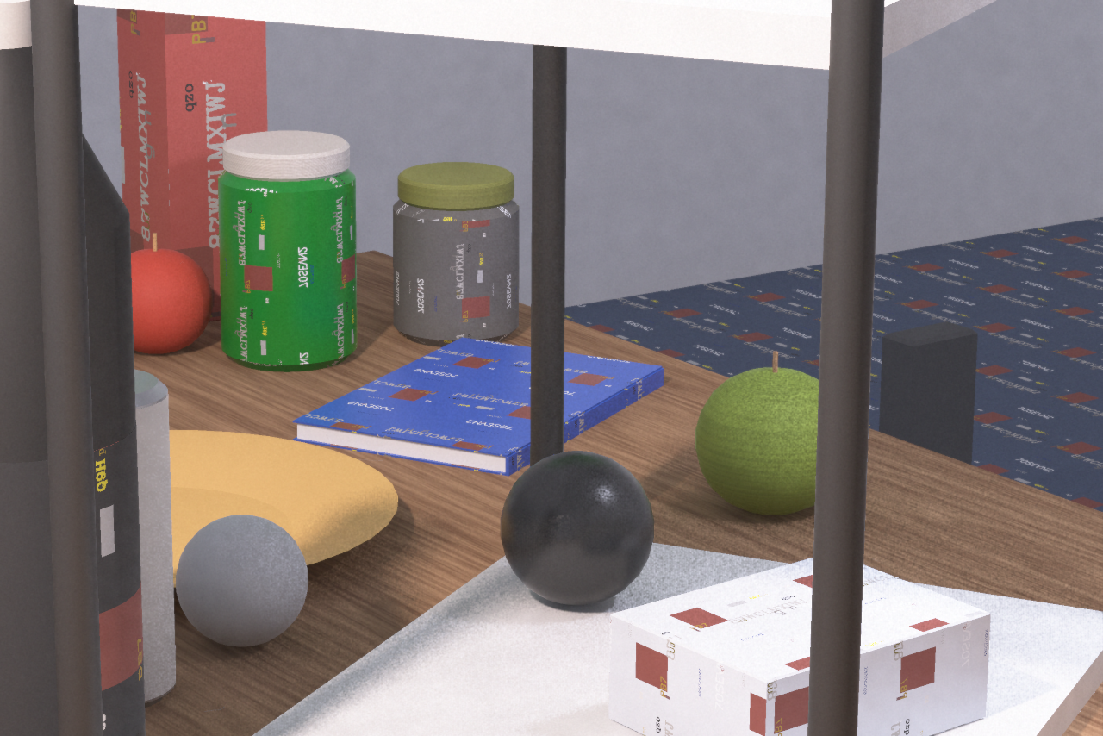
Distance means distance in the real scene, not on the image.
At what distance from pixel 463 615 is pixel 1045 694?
25.2 cm

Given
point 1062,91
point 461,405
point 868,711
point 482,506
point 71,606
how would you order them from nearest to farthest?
point 71,606
point 868,711
point 482,506
point 461,405
point 1062,91

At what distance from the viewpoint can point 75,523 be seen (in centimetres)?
105.9

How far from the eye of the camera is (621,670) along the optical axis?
3.977ft

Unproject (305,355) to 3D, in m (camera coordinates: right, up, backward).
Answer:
(-0.138, 0.007, -1.745)

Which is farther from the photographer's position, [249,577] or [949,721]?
[249,577]

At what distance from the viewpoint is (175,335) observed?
5.786ft

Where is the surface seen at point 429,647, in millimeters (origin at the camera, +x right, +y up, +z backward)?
(-51, -117, -1298)

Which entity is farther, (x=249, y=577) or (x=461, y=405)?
(x=461, y=405)

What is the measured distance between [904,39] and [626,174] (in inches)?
166.34

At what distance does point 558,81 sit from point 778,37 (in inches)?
18.66

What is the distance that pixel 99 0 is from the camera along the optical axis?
1.010 meters

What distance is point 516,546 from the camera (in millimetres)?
1325

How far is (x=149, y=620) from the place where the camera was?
1260 millimetres

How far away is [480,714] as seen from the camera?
4.030 ft

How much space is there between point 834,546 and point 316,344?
83.6cm

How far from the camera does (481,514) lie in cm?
151.5
